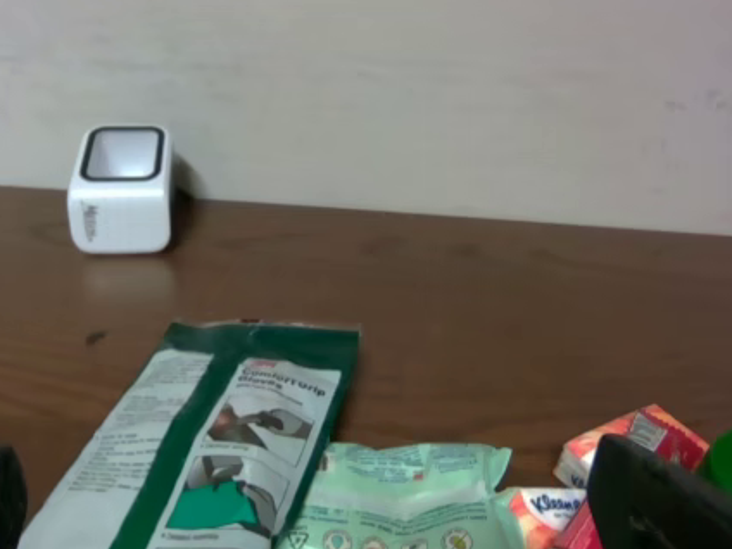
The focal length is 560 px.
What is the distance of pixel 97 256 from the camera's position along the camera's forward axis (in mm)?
482

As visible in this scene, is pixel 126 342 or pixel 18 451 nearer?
pixel 18 451

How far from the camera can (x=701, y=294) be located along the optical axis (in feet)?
1.722

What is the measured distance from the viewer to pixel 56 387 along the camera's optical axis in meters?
0.336

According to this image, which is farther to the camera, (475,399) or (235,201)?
(235,201)

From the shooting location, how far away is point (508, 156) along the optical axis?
598 millimetres

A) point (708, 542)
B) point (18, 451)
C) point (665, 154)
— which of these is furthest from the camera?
point (665, 154)

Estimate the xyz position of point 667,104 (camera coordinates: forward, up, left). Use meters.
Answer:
(0.573, 0.162, -0.284)

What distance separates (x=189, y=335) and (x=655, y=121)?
1.603ft

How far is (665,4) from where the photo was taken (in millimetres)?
530

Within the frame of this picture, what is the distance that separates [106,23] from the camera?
52.9cm

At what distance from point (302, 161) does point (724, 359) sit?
40.8cm

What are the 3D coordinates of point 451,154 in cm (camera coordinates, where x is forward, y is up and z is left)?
(59.6, 12.4, -8.6)

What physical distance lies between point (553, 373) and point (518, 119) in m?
0.283

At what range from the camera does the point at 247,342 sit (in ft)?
1.155

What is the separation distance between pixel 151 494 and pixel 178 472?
0.052 feet

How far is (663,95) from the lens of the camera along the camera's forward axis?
569mm

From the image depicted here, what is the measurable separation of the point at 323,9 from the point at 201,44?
0.408ft

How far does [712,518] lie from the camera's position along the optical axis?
71 millimetres

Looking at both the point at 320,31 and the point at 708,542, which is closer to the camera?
the point at 708,542

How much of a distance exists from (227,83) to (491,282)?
0.324m

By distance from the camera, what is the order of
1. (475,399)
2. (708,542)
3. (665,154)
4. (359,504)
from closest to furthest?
(708,542), (359,504), (475,399), (665,154)

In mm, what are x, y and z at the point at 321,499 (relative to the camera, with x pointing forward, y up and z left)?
(264, -107, 21)
